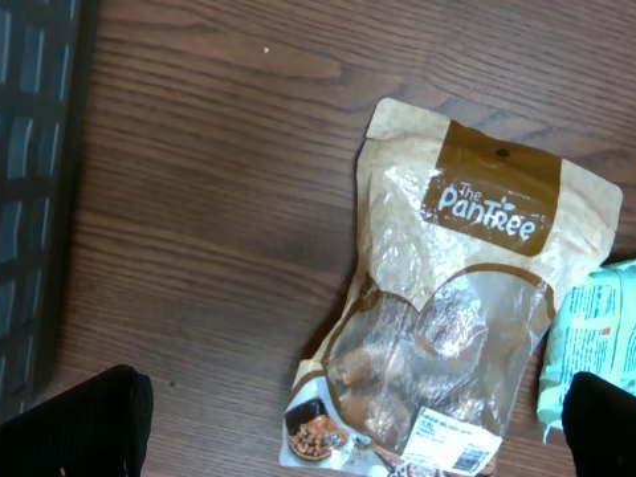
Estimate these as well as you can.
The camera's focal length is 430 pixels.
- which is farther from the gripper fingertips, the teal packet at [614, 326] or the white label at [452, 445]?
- the teal packet
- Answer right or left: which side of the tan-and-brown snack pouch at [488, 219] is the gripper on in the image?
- left
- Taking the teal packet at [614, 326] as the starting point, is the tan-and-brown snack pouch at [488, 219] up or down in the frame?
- up
